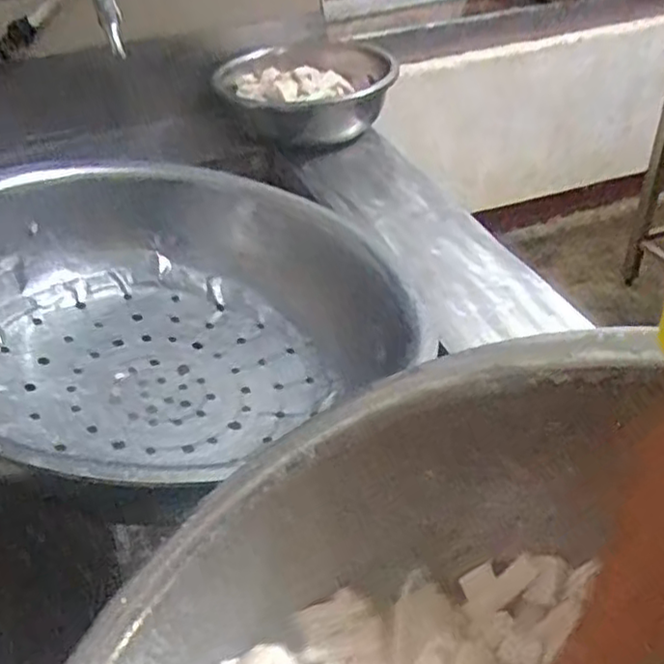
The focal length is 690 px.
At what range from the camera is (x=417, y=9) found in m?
2.682

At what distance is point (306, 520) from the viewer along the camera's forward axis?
0.598m

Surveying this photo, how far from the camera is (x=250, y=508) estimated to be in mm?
568

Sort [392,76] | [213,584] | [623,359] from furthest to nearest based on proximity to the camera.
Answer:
[392,76], [213,584], [623,359]

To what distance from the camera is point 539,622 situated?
1.938ft

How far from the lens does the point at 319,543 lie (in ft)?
2.012

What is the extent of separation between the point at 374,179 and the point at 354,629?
0.954 metres

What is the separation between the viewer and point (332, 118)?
1285 mm

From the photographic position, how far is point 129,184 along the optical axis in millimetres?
1032

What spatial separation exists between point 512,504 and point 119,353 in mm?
597

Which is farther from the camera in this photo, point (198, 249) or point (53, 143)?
point (53, 143)

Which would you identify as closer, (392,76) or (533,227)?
(392,76)

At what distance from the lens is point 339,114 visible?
4.216ft

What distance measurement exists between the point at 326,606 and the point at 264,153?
33.42 inches

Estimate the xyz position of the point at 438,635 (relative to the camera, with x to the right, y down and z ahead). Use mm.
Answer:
(89, 253, 578)

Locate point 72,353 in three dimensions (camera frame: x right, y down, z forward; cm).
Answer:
(-36.1, 3.0, 96.5)

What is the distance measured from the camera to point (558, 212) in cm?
276.6

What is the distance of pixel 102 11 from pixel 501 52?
1618 millimetres

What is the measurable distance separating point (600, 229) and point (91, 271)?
2120mm

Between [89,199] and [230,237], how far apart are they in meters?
0.214

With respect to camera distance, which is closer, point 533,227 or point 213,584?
point 213,584

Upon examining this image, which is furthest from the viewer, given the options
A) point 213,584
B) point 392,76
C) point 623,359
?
point 392,76

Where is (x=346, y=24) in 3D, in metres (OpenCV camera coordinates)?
(0.053, -1.080, 2.432)
